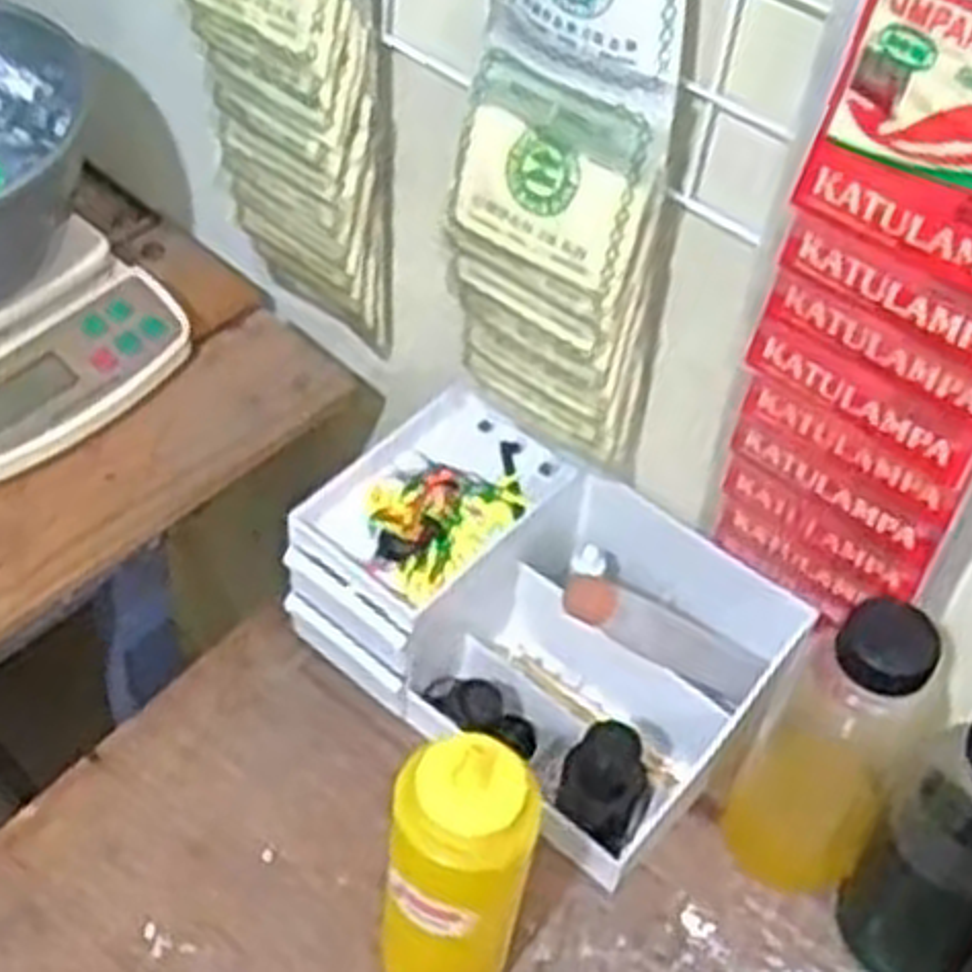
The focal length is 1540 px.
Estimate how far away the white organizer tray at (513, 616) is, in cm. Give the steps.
Edges: (360, 456), (730, 758)
Physical size ≈ 25.4 cm
Size in the image = √((730 − 360)² + (758 − 456)²) = 478 px
Distance from the camera = focal length × physical size / size in the image = 1540 × 25.4 / 478 = 81.8 cm
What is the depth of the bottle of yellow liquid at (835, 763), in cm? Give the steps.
Edges: (922, 610), (754, 878)
Physical size ≈ 14.8 cm
Size in the image = √((922 − 754)² + (878 − 610)²) = 316 px
Distance from the camera = focal length × physical size / size in the image = 1540 × 14.8 / 316 = 72.1 cm
